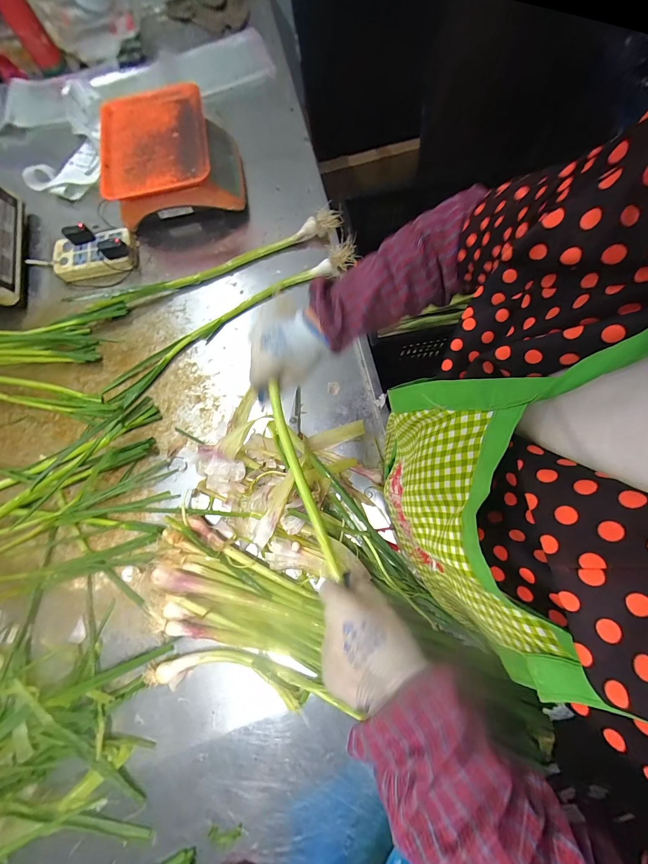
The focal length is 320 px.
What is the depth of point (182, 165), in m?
0.677
